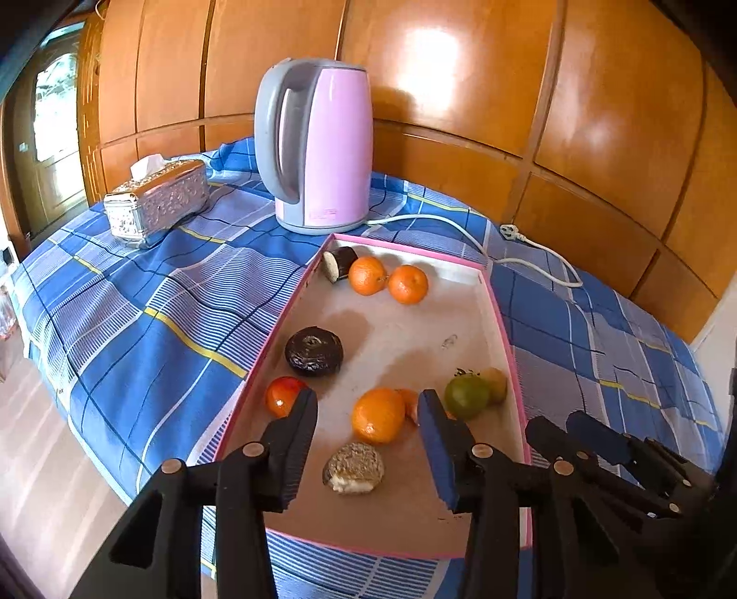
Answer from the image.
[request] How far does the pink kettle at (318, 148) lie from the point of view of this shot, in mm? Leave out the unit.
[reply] 293
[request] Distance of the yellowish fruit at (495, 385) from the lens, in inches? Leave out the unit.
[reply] 7.9
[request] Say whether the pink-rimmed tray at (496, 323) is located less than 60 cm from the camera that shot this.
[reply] yes
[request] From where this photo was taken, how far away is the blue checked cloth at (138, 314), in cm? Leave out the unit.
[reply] 23.4
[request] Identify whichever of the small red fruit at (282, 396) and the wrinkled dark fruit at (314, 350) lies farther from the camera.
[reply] wrinkled dark fruit
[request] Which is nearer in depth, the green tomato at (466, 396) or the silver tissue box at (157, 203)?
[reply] green tomato
